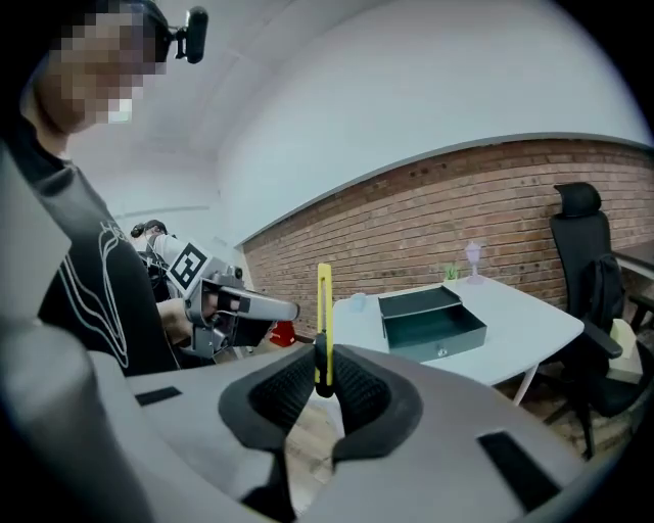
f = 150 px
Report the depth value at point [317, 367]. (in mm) 100
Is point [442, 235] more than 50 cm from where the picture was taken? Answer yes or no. yes
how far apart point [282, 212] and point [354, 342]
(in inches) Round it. 46
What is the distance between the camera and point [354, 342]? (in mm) 433
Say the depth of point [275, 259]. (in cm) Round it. 167
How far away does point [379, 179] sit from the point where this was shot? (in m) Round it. 0.89
